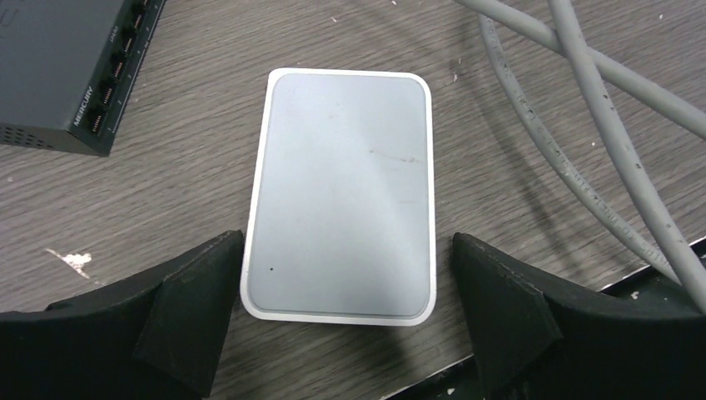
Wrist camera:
Along where the gripper points, the separation between its tips and the black box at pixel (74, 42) is 69 mm.
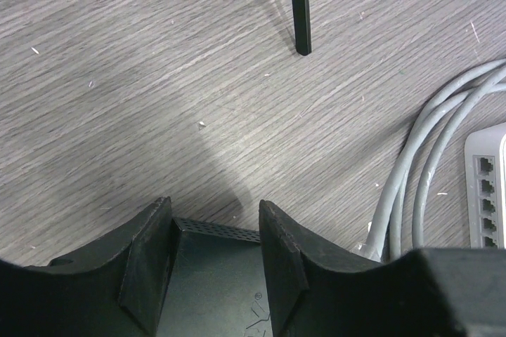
Along where the gripper points, the separation between its tips and the small white box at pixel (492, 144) is 61 mm.
